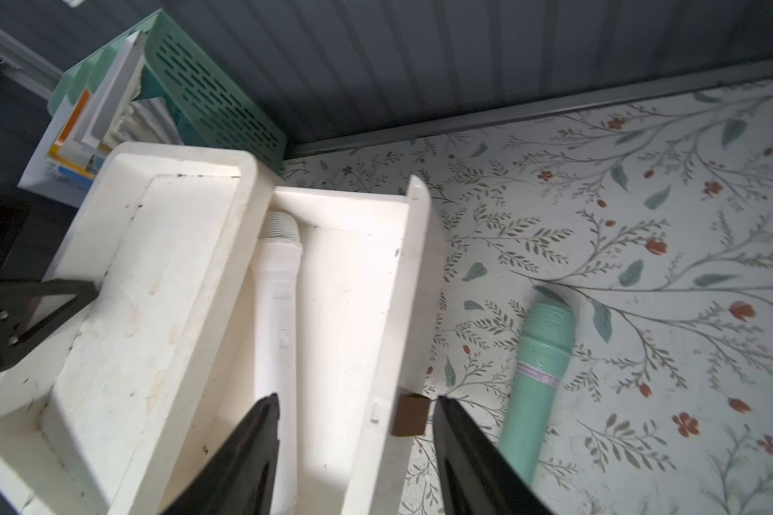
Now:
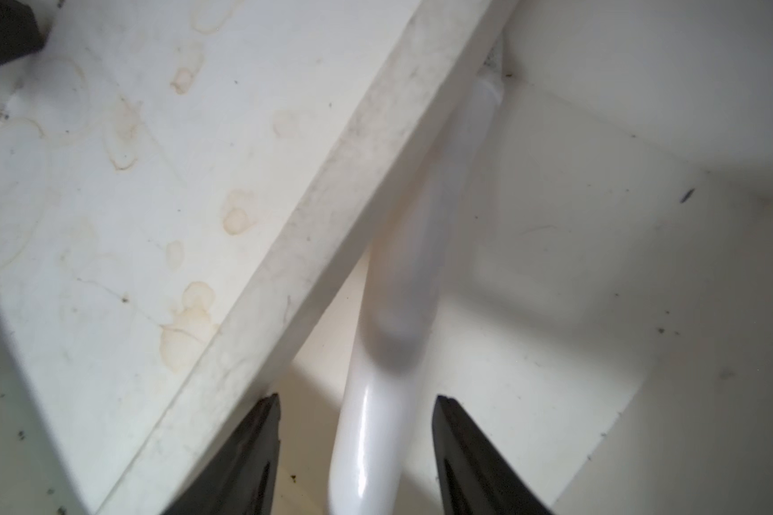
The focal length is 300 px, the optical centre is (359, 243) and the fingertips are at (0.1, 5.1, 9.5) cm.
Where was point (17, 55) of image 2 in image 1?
[87, 303]
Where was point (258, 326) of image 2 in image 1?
[176, 372]
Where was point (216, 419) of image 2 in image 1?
[164, 418]
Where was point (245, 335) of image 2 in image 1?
[171, 380]
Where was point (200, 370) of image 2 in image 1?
[156, 403]
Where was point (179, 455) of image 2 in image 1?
[151, 442]
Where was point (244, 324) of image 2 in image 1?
[172, 376]
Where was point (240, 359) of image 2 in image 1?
[170, 390]
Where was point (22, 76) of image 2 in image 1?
[88, 312]
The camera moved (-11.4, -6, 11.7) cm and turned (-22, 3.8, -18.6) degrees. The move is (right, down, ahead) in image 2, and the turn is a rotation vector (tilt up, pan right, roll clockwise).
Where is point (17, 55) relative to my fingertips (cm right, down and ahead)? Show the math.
Match in image 1: (87, 303)
Lens distortion: small, but non-square pixels can throw off triangulation
Depth ≈ 12.6 cm
Right of the camera ≈ -14.5 cm
Down from the camera ≈ -7.4 cm
From the fingertips = (right, down, depth) - fingertips = (-14.5, -7.4, 12.6) - (0.1, 5.1, 9.5) = (-14.6, -12.5, 3.1) cm
Between the fingers? no
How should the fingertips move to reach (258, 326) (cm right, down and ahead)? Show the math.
Match in image 1: (176, 372)
Lens distortion: small, but non-square pixels can throw off triangulation
Depth ≈ 7.9 cm
Right of the camera ≈ -2.7 cm
Down from the camera ≈ 2.0 cm
From the fingertips = (right, down, depth) - fingertips = (-2.7, 2.0, 7.9) - (0.1, 5.1, 9.5) = (-2.8, -3.1, -1.6) cm
Between the fingers? no
